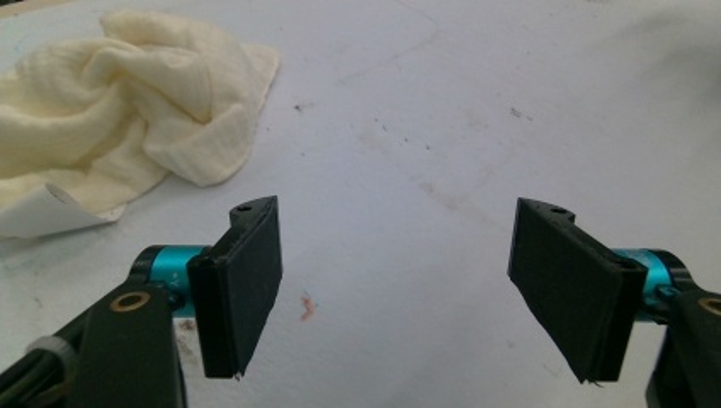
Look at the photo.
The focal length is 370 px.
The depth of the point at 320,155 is 22 centimetres.
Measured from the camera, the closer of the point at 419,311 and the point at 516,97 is the point at 419,311.
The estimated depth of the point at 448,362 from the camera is 15 centimetres.
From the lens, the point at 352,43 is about 31 centimetres away.
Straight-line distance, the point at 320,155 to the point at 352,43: 14 centimetres.
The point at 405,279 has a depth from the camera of 17 centimetres.
